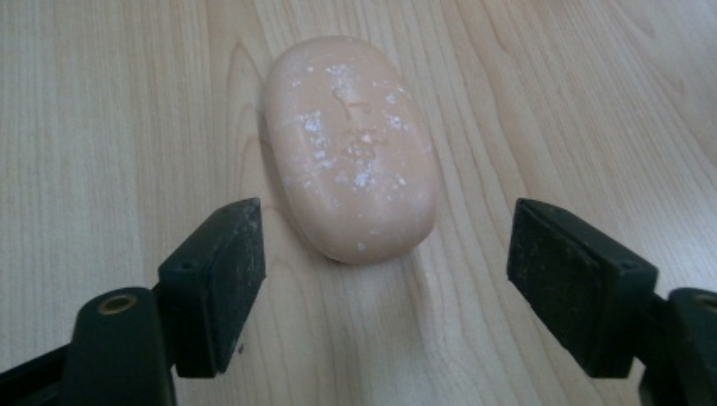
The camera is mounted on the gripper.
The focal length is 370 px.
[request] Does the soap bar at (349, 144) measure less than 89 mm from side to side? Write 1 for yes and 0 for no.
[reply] 1
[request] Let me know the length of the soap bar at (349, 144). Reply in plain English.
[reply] Measured along its longest side, the soap bar at (349, 144) is about 87 mm.
